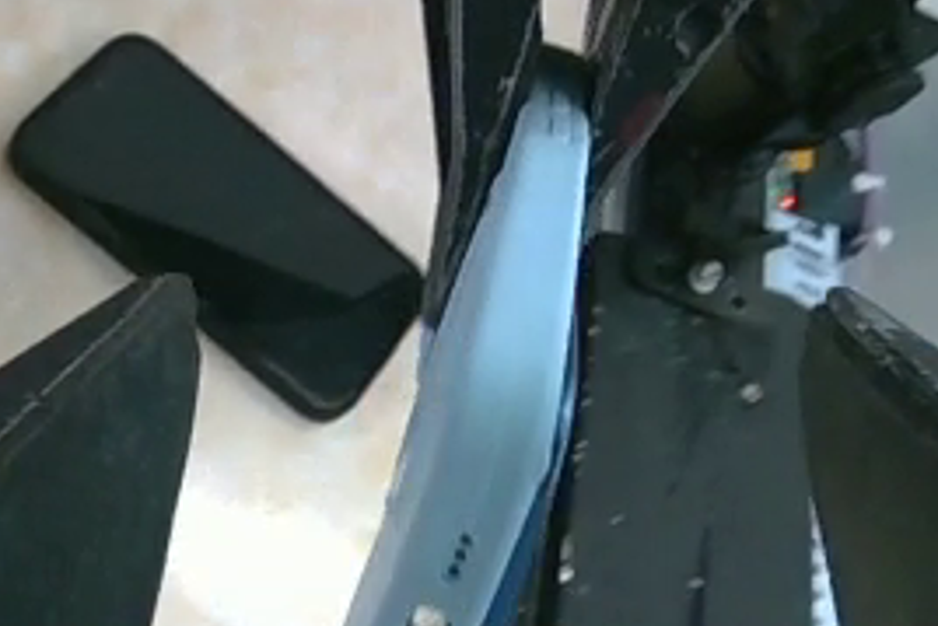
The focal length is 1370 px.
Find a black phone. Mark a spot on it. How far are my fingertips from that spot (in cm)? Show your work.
Where the fingertips would meet: pixel (488, 325), depth ≈ 14.9 cm
Black phone: pixel (148, 162), depth ≈ 48.2 cm
Ahead = object depth - fingertip depth = 48.2 - 14.9 = 33.3 cm
Right of the fingertips ≈ -11.7 cm
Down from the fingertips ≈ -1.4 cm
Total distance = √(ahead² + right² + down²) = √(33.3² + (-11.7)² + (-1.4)²) = 35.3 cm
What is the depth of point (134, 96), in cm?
49.0
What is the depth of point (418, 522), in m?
0.16
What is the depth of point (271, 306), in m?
0.48
